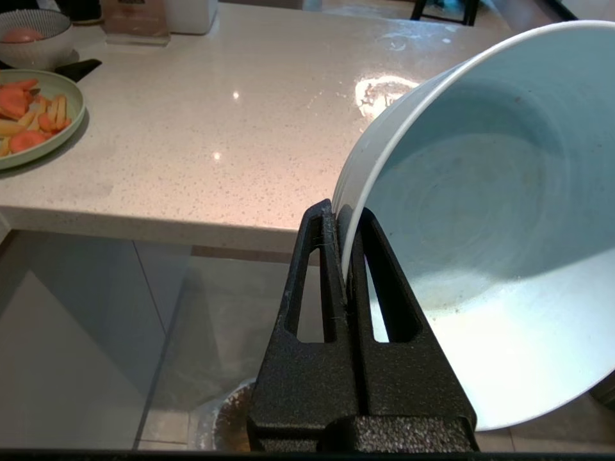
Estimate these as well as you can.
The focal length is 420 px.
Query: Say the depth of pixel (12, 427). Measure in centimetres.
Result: Looks like 49.8 centimetres.
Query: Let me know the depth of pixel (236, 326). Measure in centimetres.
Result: The camera is 125.3 centimetres from pixel (236, 326).
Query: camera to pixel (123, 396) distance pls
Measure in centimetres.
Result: Approximately 84.0 centimetres.
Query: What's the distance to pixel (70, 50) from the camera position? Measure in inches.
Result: About 23.1 inches.
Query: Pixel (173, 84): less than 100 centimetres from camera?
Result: yes
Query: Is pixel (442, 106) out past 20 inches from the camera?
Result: no
